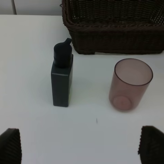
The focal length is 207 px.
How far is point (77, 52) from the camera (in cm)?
54.7
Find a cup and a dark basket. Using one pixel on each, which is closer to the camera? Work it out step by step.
Cup: at (130, 85), depth ≈ 35.9 cm
Dark basket: at (120, 32), depth ≈ 47.7 cm
Depths: 35.9 < 47.7
Answer: cup
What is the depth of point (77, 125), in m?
0.414
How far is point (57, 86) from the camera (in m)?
0.388
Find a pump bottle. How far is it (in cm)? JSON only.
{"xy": [61, 80], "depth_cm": 37.2}
